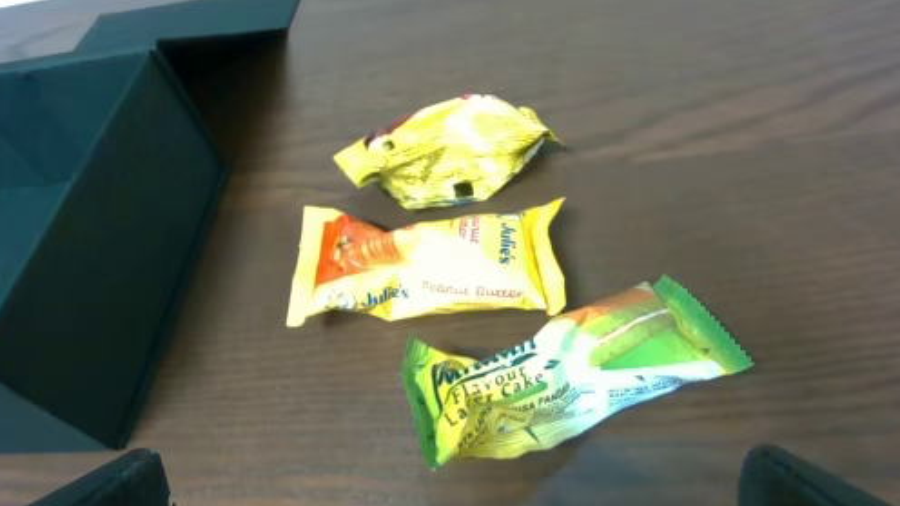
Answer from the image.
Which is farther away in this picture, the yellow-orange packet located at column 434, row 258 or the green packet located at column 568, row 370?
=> the yellow-orange packet
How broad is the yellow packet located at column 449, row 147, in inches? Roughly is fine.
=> 2 inches
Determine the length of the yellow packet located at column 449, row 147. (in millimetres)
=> 86 millimetres
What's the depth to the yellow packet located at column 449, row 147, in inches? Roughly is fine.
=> 12 inches
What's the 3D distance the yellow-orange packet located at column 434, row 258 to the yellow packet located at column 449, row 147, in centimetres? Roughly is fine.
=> 7 centimetres
